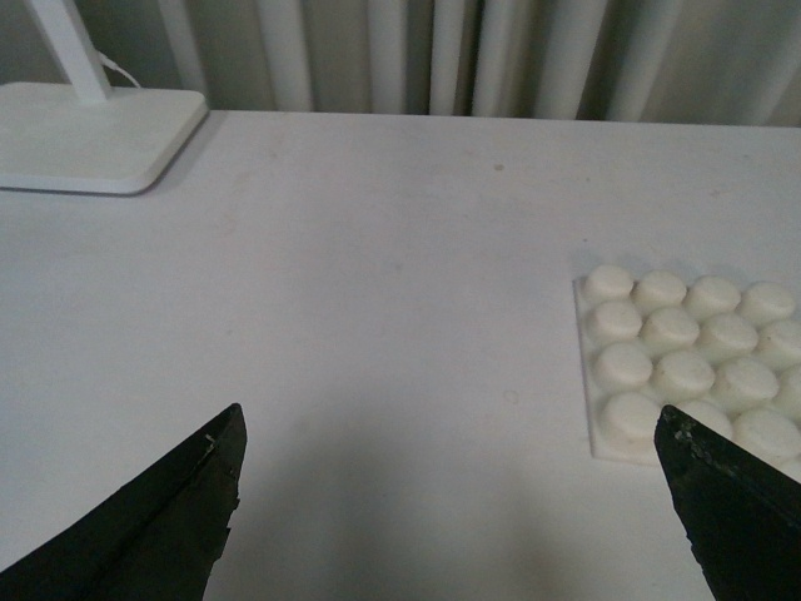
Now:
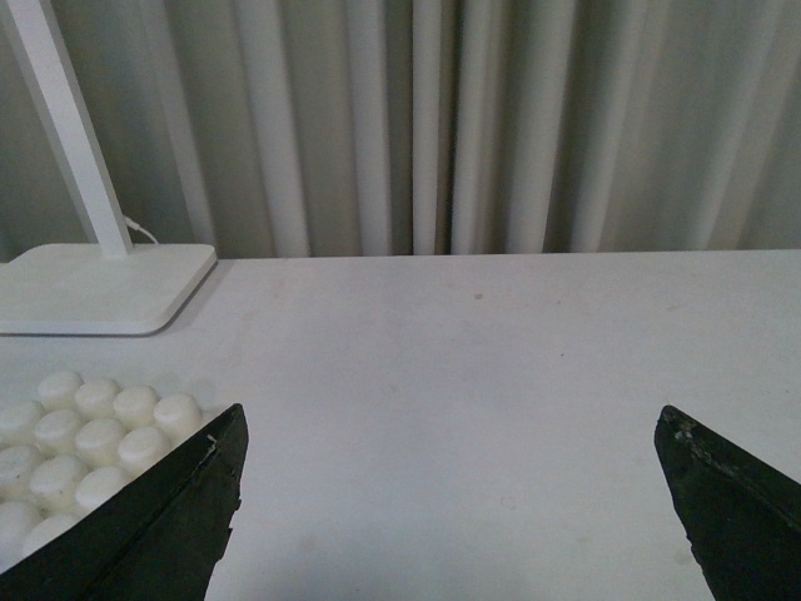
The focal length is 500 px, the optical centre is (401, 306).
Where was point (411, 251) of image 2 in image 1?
[427, 109]
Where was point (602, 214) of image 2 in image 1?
[652, 75]
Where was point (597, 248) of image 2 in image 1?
[639, 116]
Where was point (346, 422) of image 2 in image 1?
[346, 303]
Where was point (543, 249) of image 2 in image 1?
[577, 115]
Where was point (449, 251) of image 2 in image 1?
[470, 111]
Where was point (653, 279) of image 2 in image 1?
[698, 158]
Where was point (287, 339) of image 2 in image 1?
[285, 207]
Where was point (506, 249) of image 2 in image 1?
[534, 112]
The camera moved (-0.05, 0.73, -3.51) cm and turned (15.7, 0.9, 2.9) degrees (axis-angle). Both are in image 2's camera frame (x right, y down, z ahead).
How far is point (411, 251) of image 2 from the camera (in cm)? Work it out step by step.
Match in image 1: (427, 109)
Lens distortion: small
Corrected for the turn = (427, 109) rotated by (-15.7, -0.9, -2.9) degrees = (412, 254)
Shift in y = 254 − 251 = 3 px, too small to triangulate
Estimated depth ≈ 64.1 cm
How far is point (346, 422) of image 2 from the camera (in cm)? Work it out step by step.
Match in image 1: (346, 303)
Lens distortion: small
Corrected for the turn = (346, 303) rotated by (-15.7, -0.9, -2.9) degrees = (339, 447)
Shift in y = 447 − 422 = 25 px
Pixels from centre = 447 − 306 = 141 px
Depth = (focal length × move down − pixels from centre × move ahead) / shift = (500 × 0.73 − 141 × (-3.51)) / 25 = (365 − (-494.91)) / 25 = 859.91 / 25 = 34.4 cm
